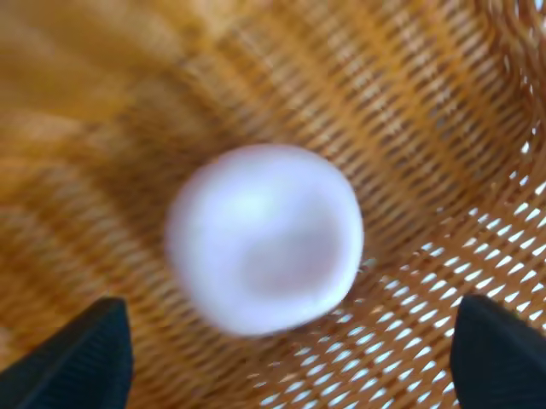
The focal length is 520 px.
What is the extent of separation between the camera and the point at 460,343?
119 mm

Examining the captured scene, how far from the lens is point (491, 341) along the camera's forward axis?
0.340ft

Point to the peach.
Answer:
(264, 239)

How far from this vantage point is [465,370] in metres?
0.116

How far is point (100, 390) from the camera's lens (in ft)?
0.344

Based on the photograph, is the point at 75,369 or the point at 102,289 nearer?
the point at 75,369

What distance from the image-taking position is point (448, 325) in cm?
21.6

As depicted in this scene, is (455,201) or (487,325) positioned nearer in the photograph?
(487,325)

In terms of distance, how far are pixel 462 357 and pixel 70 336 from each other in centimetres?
8.3

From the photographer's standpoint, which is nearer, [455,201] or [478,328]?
[478,328]

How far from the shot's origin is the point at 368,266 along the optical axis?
0.236 meters

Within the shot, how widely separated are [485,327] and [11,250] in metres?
0.174

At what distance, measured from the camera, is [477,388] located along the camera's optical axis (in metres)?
0.111

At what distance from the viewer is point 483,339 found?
107 millimetres

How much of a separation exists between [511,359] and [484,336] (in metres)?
0.010

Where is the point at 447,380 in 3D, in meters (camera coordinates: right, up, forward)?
(0.066, -0.068, 0.204)

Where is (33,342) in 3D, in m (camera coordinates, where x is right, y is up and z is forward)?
(-0.099, -0.055, 0.212)
